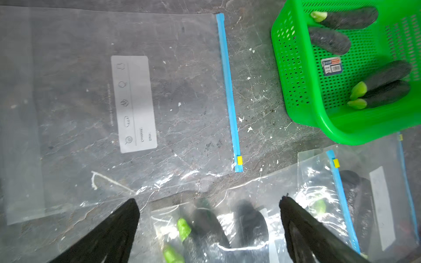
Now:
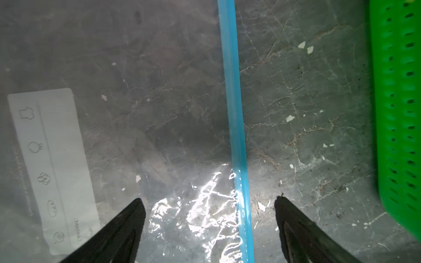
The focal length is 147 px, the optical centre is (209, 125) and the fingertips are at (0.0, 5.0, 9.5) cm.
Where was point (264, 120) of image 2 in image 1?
[238, 78]
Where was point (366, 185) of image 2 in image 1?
[282, 109]
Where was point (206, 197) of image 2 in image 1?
[214, 114]
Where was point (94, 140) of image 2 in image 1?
[157, 83]
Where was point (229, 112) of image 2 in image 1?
[224, 73]
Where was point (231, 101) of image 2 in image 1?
[225, 67]
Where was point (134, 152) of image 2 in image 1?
[178, 90]
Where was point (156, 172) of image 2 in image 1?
[189, 101]
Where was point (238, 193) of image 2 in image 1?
[229, 112]
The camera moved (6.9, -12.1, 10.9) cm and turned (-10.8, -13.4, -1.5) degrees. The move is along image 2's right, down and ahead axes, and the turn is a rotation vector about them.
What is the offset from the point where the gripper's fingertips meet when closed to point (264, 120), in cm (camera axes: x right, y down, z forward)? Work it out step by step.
In image 1: (238, 78)
Lens distortion: small
Without the rotation = (238, 78) rotated by (10.8, 13.4, 1.5) degrees = (283, 41)
Parallax in y = 41 - 120 = -79 px
Pixels from centre = 41 - 125 = -84 px
Depth = (focal length * move down - pixels from centre * move ahead) / parallax = (147 * (-12.1) - (-84) * 10.9) / (-79) = (-1778.7 - (-915.6)) / (-79) = -863.1 / (-79) = 10.9 cm
Right of the camera = (x - centre x) * depth / focal length = (264 - 209) * 10.9 / 147 = 4.1 cm
Down from the camera = (y - centre y) * depth / focal length = (120 - 125) * 10.9 / 147 = -0.4 cm
From the fingertips = (right, down, depth) - fingertips = (4.1, -0.4, 10.9) - (0.0, 5.0, 9.5) = (4.1, -5.4, 1.4) cm
Between the fingers? no
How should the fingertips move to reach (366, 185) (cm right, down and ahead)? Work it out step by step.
In image 1: (282, 109)
Lens distortion: small
Without the rotation = (282, 109) rotated by (10.8, 13.4, 1.5) degrees = (337, 77)
Parallax in y = 77 - 185 = -108 px
Pixels from centre = 77 - 125 = -48 px
Depth = (focal length * move down - pixels from centre * move ahead) / parallax = (147 * (-12.1) - (-48) * 10.9) / (-108) = (-1778.7 - (-523.2)) / (-108) = -1255.5 / (-108) = 11.6 cm
Right of the camera ≈ 12.3 cm
Down from the camera ≈ 4.5 cm
From the fingertips = (right, down, depth) - fingertips = (12.3, 4.5, 11.6) - (0.0, 5.0, 9.5) = (12.3, -0.5, 2.1) cm
Between the fingers? no
